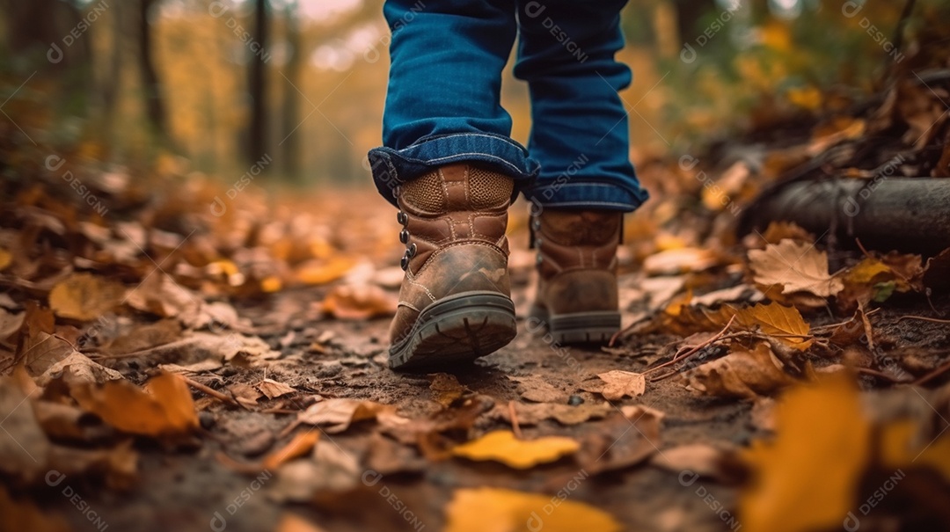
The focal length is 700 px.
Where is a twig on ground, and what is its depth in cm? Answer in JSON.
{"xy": [696, 347], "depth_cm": 46.8}
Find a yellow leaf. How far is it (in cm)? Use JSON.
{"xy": [515, 449], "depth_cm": 34.3}
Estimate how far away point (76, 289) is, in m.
0.55
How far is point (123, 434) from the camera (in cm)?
34.4
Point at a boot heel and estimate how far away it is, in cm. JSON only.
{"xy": [456, 331], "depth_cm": 44.8}
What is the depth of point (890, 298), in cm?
49.1
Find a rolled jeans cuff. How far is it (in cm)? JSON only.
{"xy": [449, 154], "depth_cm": 46.4}
